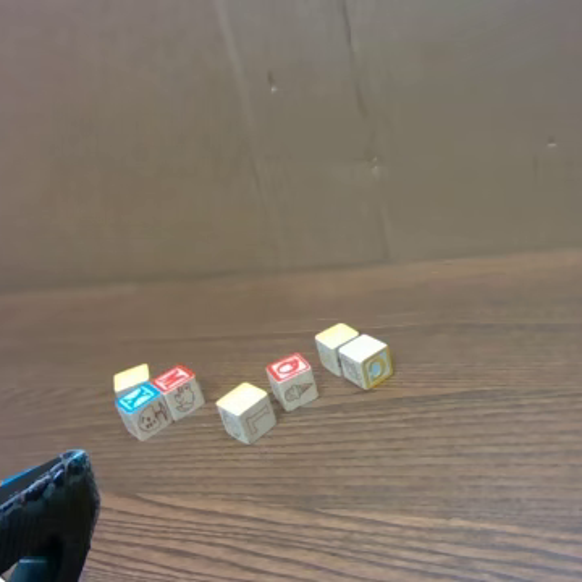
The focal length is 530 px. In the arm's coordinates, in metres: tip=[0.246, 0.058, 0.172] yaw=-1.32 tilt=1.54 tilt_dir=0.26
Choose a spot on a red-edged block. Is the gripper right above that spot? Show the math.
Red-edged block: at (291, 379)
Going straight down, the gripper lands: below the picture
Error right in the picture ≈ -0.078 m
Error up in the picture ≈ 0.271 m
Picture right, in the arm's axes = (cos(yaw), sin(yaw)) = (cos(-1.32), sin(-1.32)) = (0.248, -0.969)
Picture up, in the arm's axes = (-sin(yaw), cos(yaw)) = (0.969, 0.248)
Move = error right × picture right + error up × picture up = -0.078 × (0.248, -0.969) + 0.271 × (0.969, 0.248) = (0.243, 0.143) m
Goal = tip + move = (0.246, 0.058) + (0.243, 0.143) = (0.489, 0.201) m
Length of the move = √(0.243² + 0.143²) = 0.282 m
Lined up (within 0.02 m)? 0.282 ≥ 0.02, so no
